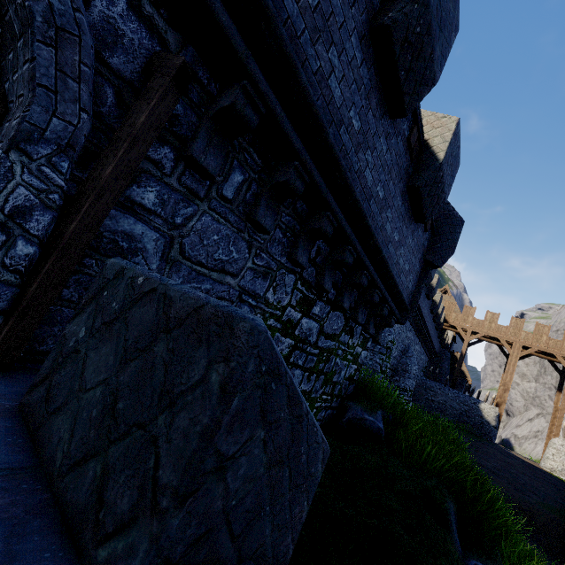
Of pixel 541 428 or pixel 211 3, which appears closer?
pixel 211 3

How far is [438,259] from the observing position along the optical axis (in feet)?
27.7

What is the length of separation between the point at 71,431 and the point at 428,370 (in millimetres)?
41725

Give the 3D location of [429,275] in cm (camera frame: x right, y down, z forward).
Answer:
(1068, -48, 2055)

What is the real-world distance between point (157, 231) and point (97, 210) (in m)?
0.57

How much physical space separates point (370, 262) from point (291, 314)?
2.18 m

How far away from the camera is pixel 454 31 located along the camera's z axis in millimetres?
4439

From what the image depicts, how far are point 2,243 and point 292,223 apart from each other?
3053mm

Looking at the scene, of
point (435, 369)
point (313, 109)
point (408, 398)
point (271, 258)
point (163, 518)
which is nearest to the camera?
point (163, 518)

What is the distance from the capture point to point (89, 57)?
1.88 metres

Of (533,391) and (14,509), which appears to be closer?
(14,509)

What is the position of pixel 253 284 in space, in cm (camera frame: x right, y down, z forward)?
(-38, 3, 373)

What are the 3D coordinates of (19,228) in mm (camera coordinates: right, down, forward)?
(-1595, -331, 1720)

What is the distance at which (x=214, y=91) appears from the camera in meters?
2.69

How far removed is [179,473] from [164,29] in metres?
3.00

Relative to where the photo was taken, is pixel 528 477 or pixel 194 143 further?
pixel 528 477

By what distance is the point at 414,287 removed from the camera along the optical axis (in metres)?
8.35

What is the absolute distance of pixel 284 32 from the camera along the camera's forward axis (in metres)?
2.49

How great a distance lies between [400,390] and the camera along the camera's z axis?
22.9m

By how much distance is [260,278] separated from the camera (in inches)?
150

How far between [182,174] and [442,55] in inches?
174

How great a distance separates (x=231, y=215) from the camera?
319 centimetres

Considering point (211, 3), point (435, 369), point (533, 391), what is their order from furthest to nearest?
point (533, 391)
point (435, 369)
point (211, 3)
